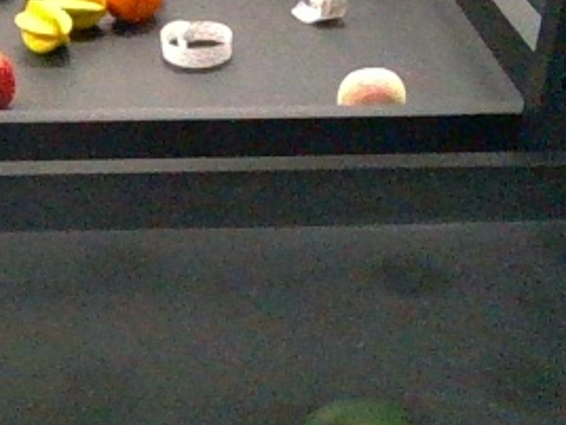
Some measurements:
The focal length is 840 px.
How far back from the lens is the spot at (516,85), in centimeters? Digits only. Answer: 109.7
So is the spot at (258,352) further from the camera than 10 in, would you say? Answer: yes
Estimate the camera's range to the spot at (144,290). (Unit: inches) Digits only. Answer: 30.0
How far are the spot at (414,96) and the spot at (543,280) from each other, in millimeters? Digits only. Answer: 352
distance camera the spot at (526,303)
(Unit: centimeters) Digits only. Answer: 77.3
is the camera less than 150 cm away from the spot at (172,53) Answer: yes
